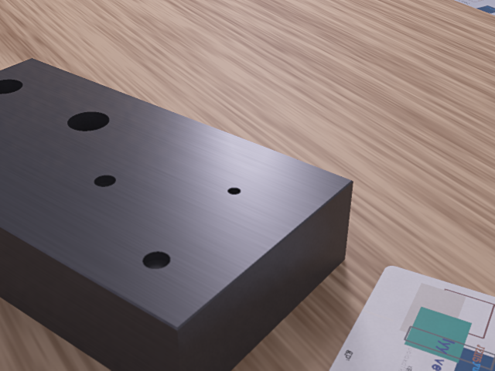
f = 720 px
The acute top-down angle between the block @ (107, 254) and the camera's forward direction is 53°.
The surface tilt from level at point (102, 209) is 0°.
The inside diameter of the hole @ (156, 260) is 0.8 centimeters.
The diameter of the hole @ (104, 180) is 0.8 centimeters.
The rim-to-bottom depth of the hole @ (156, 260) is 0.3 centimeters.
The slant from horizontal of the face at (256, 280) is 90°.
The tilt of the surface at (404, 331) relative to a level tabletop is 0°.
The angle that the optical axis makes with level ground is 33°.
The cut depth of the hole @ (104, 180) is 0.3 centimeters.
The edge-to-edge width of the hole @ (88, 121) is 1.7 centimeters.
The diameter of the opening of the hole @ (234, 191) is 0.5 centimeters.
